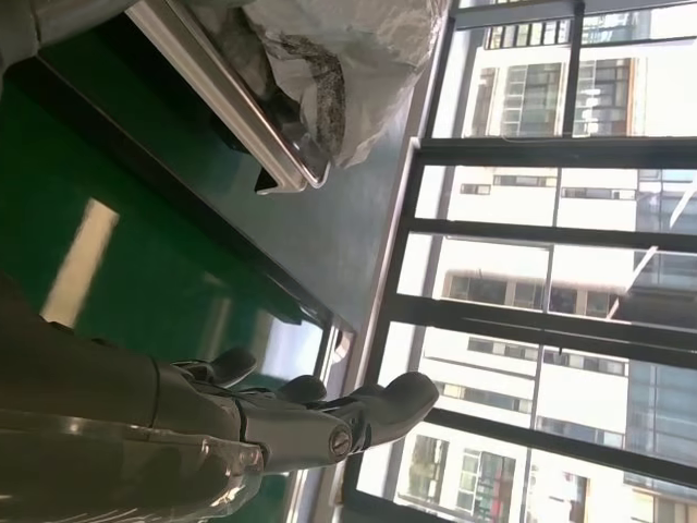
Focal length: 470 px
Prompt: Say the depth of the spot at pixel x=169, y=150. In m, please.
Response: approximately 0.309 m

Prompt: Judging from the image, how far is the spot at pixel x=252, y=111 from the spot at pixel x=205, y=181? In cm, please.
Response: approximately 10.3 cm

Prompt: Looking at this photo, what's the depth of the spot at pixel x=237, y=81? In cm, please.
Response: approximately 24.0 cm

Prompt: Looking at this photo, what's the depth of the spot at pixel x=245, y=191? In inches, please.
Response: approximately 15.4 in

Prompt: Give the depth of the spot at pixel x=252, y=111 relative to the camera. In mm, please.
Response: approximately 259 mm

